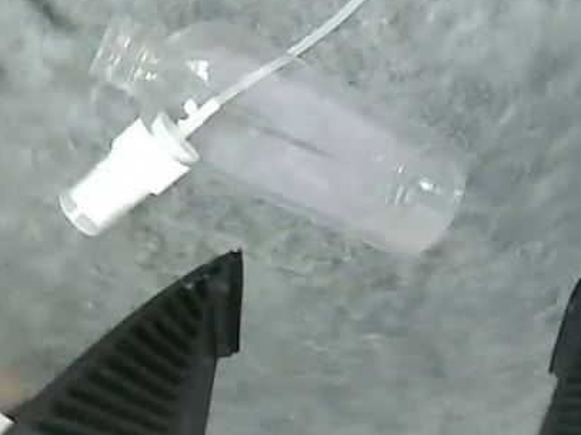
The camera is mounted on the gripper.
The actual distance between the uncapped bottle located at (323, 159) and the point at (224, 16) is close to 6.0 cm.
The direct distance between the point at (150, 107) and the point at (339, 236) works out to 8.3 cm.
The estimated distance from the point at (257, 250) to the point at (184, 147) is 4.8 cm.
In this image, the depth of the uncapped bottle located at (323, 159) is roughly 23.0 cm.
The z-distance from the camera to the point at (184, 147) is 22.3 cm.
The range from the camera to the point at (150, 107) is 21.9 cm.
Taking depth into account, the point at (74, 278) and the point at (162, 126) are 6.6 cm apart.
